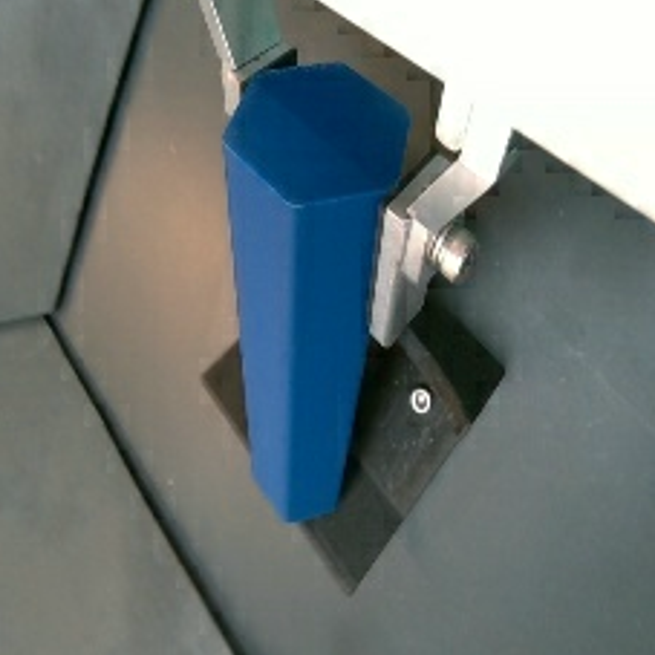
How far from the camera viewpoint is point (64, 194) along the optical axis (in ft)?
1.11

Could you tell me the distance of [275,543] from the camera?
28.6 cm

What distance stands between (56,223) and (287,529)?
25.5cm

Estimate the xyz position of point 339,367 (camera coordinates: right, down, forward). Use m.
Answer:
(0.004, 0.010, 0.151)

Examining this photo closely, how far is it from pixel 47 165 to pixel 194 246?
135 millimetres

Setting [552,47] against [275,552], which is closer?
[552,47]

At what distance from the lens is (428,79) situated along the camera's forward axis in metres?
0.22

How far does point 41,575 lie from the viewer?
311 mm

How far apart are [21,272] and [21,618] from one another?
200 millimetres

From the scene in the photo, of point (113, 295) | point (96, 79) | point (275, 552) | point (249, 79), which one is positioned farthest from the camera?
point (113, 295)

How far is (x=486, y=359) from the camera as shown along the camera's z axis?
8.09 inches

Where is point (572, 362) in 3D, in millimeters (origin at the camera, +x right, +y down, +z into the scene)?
(106, 11, 199)

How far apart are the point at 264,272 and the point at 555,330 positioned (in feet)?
0.46

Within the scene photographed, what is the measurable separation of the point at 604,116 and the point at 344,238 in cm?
6.2

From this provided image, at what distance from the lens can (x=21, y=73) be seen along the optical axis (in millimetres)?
302

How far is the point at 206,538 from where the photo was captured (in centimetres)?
31.6

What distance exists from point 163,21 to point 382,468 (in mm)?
258

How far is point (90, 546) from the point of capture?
1.048 ft

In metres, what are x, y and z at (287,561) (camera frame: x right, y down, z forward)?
(-0.026, 0.111, 0.283)

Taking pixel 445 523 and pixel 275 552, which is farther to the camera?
pixel 275 552

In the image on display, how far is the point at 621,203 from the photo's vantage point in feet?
0.61

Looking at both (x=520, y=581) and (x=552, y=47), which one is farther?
(x=520, y=581)

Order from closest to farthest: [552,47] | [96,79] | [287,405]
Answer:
[552,47]
[287,405]
[96,79]
